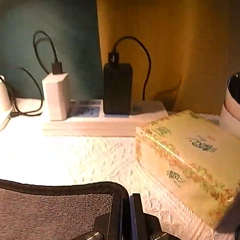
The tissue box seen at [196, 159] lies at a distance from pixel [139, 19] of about 22 cm.
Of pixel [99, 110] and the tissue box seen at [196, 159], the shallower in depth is the tissue box seen at [196, 159].
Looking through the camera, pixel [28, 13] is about 25 cm away.
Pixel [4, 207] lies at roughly 15 cm from the camera.
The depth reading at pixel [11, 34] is 27 cm.
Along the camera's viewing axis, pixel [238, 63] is 25 cm out.
